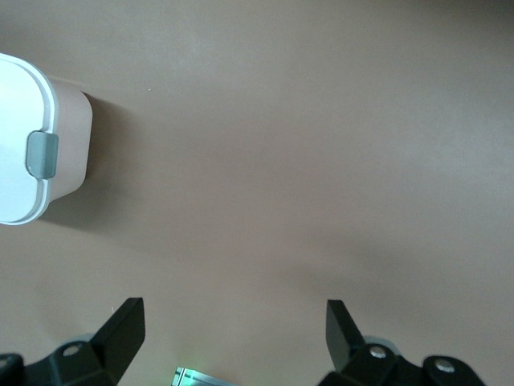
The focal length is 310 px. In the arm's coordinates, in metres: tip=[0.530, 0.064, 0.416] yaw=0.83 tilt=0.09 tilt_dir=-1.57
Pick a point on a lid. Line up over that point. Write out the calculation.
Lid: pixel (29, 141)
Where the gripper would land: (266, 186)
Error right in the picture ≈ -0.318 m
Error up in the picture ≈ 0.090 m
Picture right, in the arm's axes = (cos(yaw), sin(yaw)) = (cos(0.83), sin(0.83)) = (0.675, 0.738)
Picture up, in the arm's axes = (-sin(yaw), cos(yaw)) = (-0.738, 0.675)
Move = error right × picture right + error up × picture up = -0.318 × (0.675, 0.738) + 0.090 × (-0.738, 0.675) = (-0.281, -0.174) m
New position = tip + move = (0.530, 0.064) + (-0.281, -0.174) = (0.249, -0.110) m
Distance to move = √((-0.281)² + (-0.174)²) = 0.331 m
Lined up before moving (within 0.02 m)? 0.331 ≥ 0.02, so no
